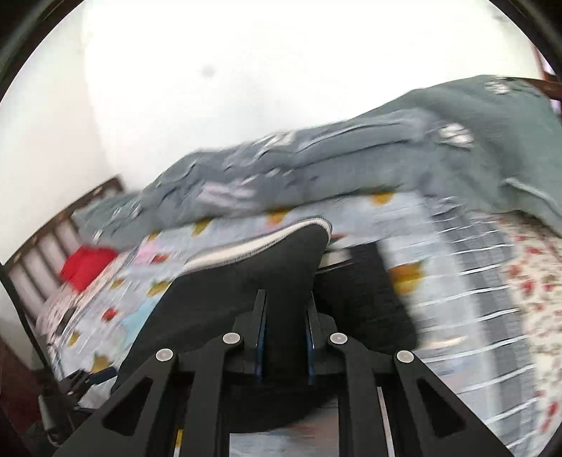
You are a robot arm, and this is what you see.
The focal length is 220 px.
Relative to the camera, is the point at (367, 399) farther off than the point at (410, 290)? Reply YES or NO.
NO
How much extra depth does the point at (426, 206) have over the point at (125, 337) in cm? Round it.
7 cm
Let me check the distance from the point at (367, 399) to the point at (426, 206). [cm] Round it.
42 cm
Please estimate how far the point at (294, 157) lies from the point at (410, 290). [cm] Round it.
36 cm
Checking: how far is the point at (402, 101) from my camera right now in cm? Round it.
50 cm
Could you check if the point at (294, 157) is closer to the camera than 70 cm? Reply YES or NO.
YES
